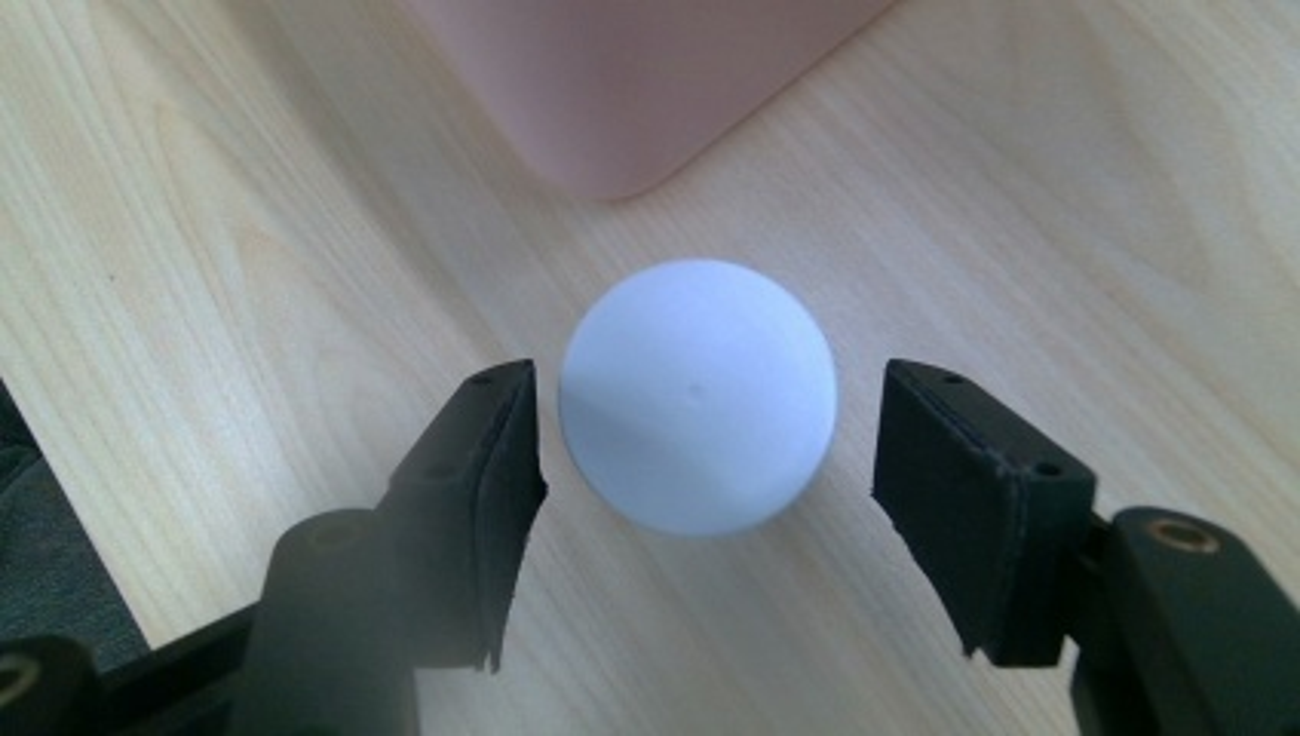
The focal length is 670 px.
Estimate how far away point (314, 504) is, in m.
0.156
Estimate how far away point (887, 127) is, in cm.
15.3
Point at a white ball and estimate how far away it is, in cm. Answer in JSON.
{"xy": [697, 375], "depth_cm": 9.6}
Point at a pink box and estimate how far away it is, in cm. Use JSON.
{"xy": [611, 84], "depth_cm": 16.0}
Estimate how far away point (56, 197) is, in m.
0.170
